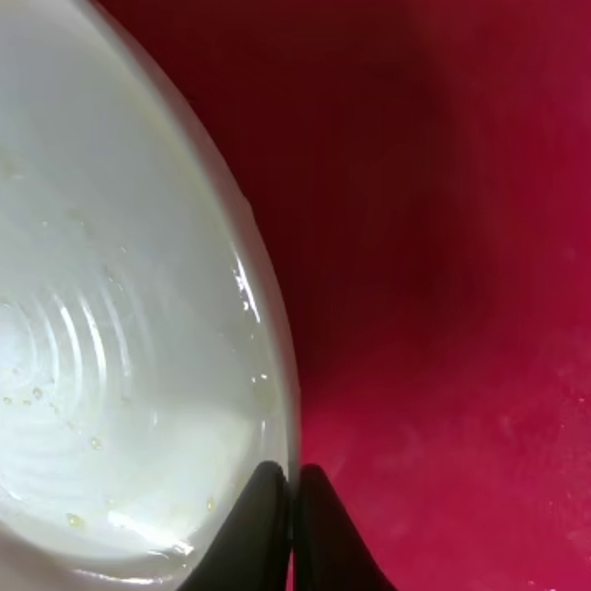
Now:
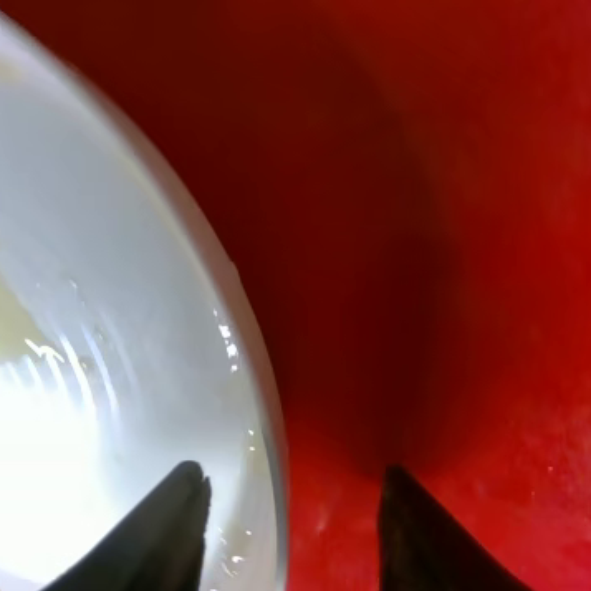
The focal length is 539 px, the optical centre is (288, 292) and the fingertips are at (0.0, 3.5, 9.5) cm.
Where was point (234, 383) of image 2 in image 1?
[249, 315]
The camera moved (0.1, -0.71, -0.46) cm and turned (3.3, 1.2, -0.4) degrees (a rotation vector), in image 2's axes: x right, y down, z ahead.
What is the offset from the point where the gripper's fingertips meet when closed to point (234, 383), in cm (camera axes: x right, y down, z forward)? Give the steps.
Same point in image 1: (249, 315)
Lens distortion: small
Corrected for the turn = (249, 315) rotated by (-3.3, -1.2, 0.4) degrees = (237, 346)
Disparity in y = 346 − 383 = -37 px
Pixels from centre = 346 − 292 = 54 px
Depth = (focal length × move down − pixels from centre × move ahead) / disparity = (539 × (-0.71) − 54 × (-0.46)) / (-37) = (-382.69 − (-24.84)) / (-37) = -357.85 / (-37) = 9.7 cm
Right of the camera = (x − centre x) × depth / focal length = (234 − 288) × 9.7 / 539 = -1.0 cm
Down from the camera = (y − centre y) × depth / focal length = (383 − 292) × 9.7 / 539 = 1.6 cm
Offset = (right, down, depth) − fingertips = (-1.0, 1.6, 9.7) − (0.0, 3.5, 9.5) = (-1.0, -1.9, 0.2) cm
Between the fingers? maybe
